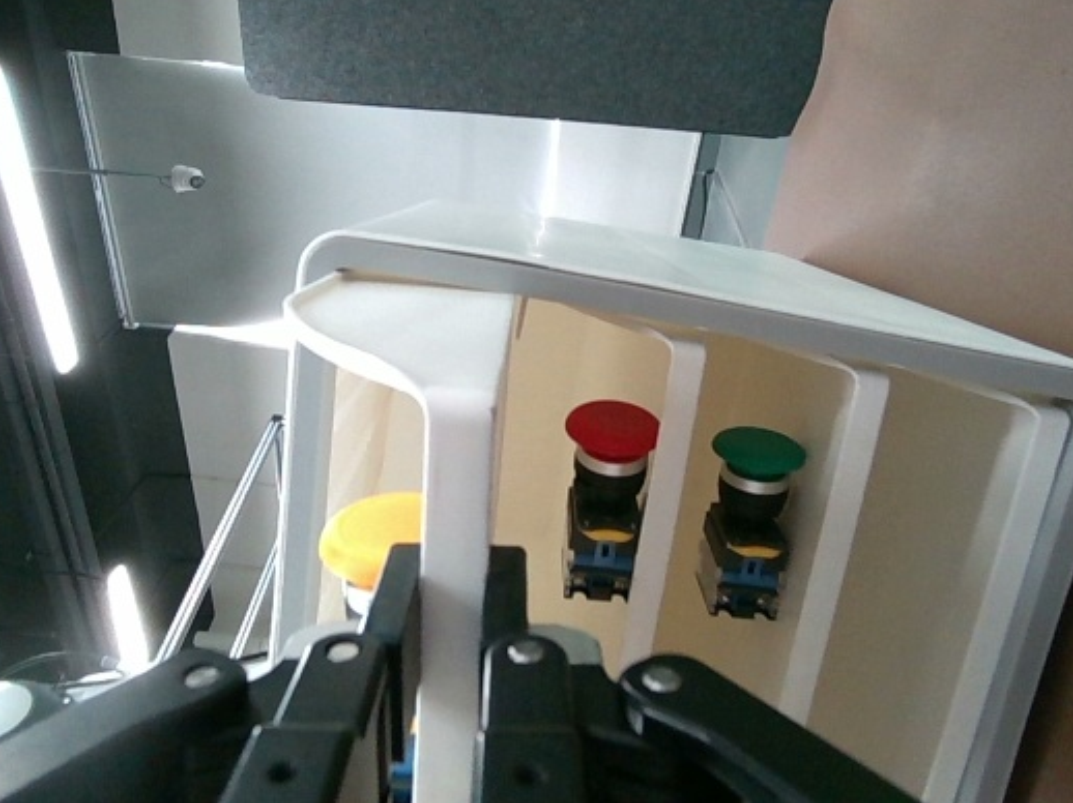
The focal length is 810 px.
What's the actual width across the red cap at (616, 431)? Reply in plain English.
=> The red cap at (616, 431) has a width of 1.3 inches.
Give me the range from the camera to the yellow cap at (359, 537). Reply in plain English.
=> The camera sees the yellow cap at (359, 537) at a depth of 9.4 inches.
Camera distance of the green cap at (763, 454)? Reply in plain English.
=> The distance from the camera to the green cap at (763, 454) is 12.6 inches.
What length does the green cap at (763, 454) have? Reply in plain English.
=> The longest visible dimension of the green cap at (763, 454) is 1.4 inches.
